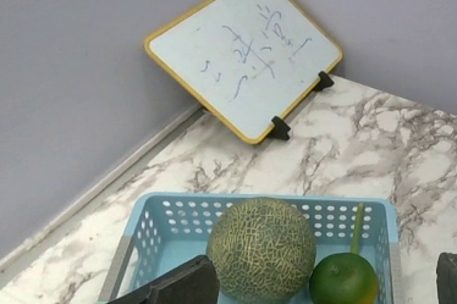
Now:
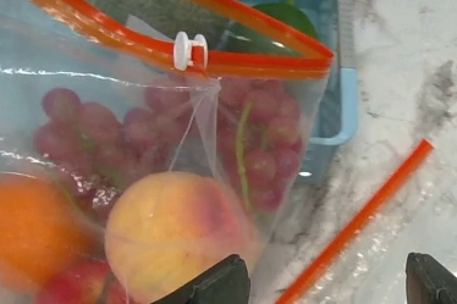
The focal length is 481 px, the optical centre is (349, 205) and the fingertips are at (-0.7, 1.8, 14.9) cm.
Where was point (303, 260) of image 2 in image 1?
out of view
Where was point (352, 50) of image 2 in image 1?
[401, 279]
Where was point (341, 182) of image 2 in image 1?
out of view
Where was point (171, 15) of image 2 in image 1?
[275, 277]
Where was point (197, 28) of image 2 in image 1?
[291, 282]
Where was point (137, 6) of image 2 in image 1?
[253, 274]
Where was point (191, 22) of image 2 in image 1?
[287, 279]
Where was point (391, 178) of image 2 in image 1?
out of view
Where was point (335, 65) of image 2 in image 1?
[389, 303]
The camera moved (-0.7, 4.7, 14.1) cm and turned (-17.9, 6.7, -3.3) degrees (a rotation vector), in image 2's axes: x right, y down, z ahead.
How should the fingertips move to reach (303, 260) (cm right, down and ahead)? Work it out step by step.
Match in image 1: out of view, so can't triangulate
Estimated depth ≈ 36.9 cm
Right of the camera = (x − centre x) × depth ÷ focal length = (303 − 349) × 36.9 ÷ 481 = -3.5 cm
Down from the camera = (y − centre y) × depth ÷ focal length = (260 − 205) × 36.9 ÷ 481 = 4.2 cm
From the fingertips = (right, down, depth) − fingertips = (-3.5, 4.2, 36.9) − (-0.7, 1.8, 14.9) = (-2.8, 2.4, 22.0) cm
Is that point where the fingertips would close? no
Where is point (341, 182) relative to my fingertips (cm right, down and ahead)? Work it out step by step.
Match in image 1: out of view, so can't triangulate
Estimated depth ≈ 40.2 cm
Right of the camera = (x − centre x) × depth ÷ focal length = (341 − 349) × 40.2 ÷ 481 = -0.7 cm
Down from the camera = (y − centre y) × depth ÷ focal length = (182 − 205) × 40.2 ÷ 481 = -1.9 cm
From the fingertips = (right, down, depth) − fingertips = (-0.7, -1.9, 40.2) − (-0.7, 1.8, 14.9) = (0.0, -3.7, 25.3) cm
Is that point where the fingertips would close? no
